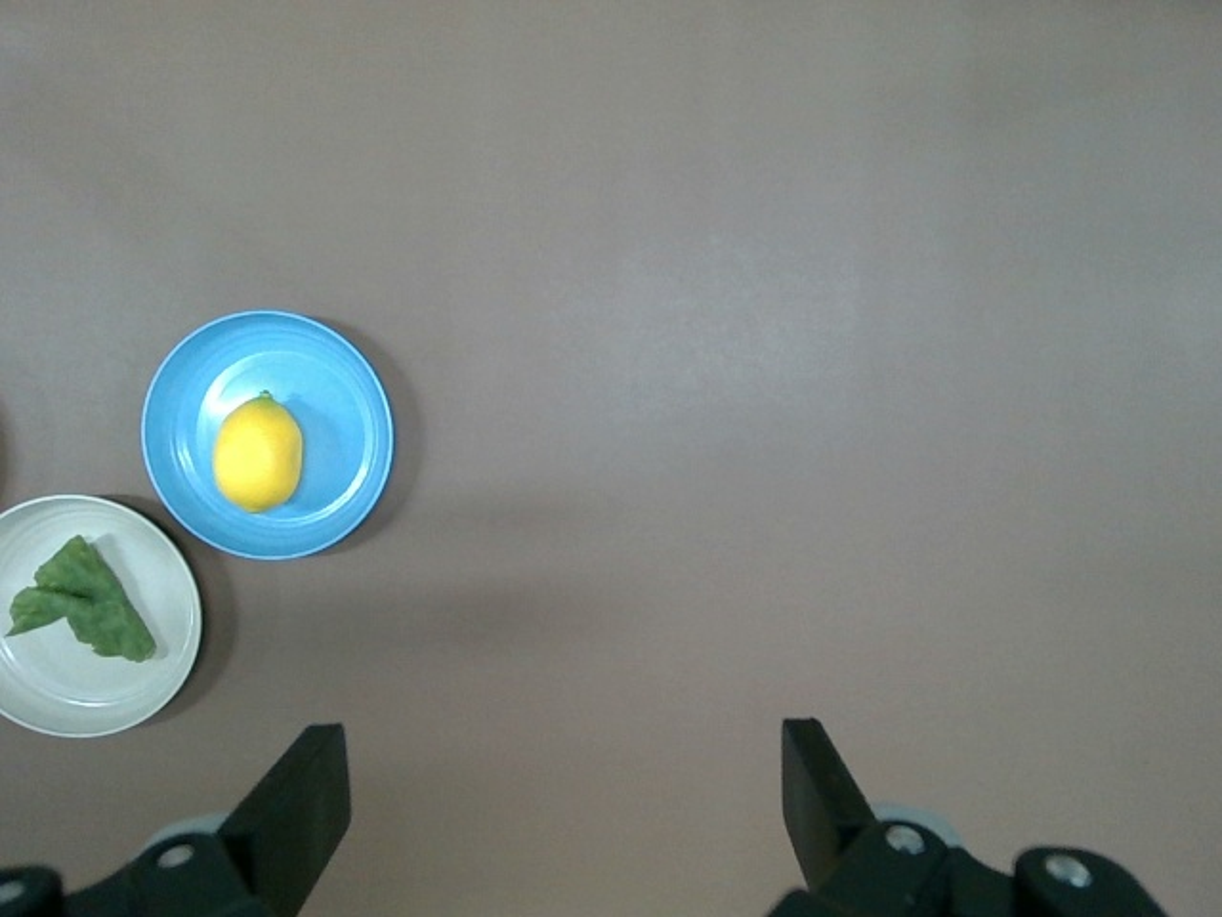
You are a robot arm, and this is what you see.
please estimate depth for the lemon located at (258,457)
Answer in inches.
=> 21.4 inches
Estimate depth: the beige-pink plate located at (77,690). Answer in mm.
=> 612 millimetres
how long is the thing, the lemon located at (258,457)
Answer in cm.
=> 8.7 centimetres
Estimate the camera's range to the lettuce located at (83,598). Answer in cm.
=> 59.9 centimetres
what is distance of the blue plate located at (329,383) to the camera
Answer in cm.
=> 59.9 centimetres
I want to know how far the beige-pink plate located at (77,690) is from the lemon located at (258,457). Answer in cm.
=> 27.7 centimetres
